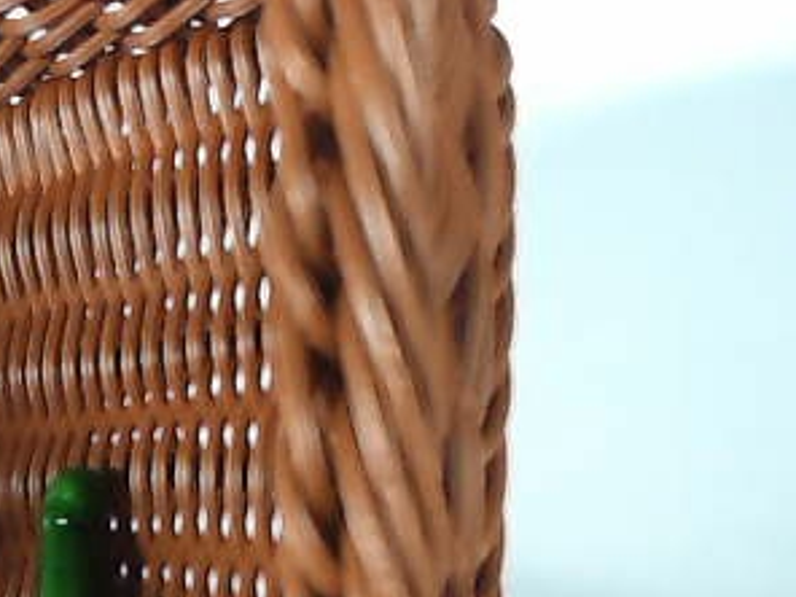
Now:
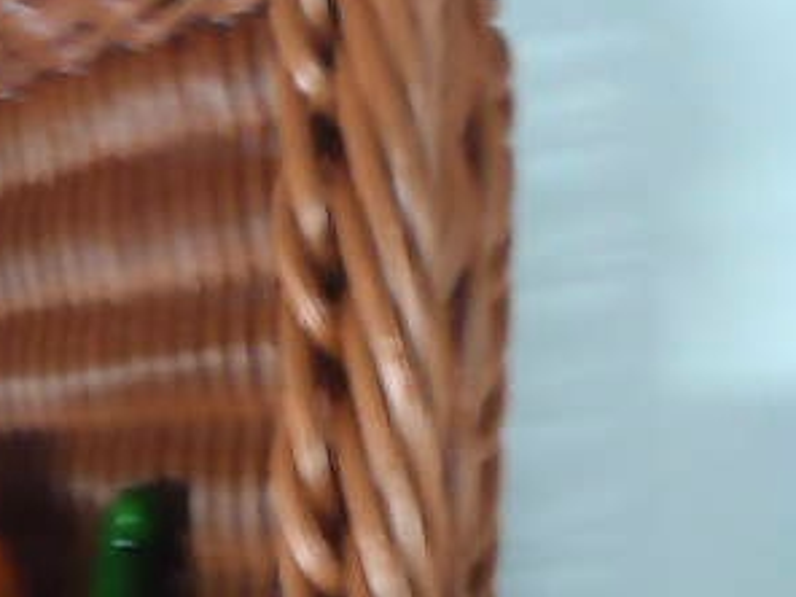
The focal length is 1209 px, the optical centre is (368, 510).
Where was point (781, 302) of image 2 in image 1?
out of view
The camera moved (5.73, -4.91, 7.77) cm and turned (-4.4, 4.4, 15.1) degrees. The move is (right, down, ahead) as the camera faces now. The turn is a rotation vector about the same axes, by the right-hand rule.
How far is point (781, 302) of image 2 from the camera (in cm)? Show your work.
In image 1: out of view, so can't triangulate
Depth ≈ 19.0 cm
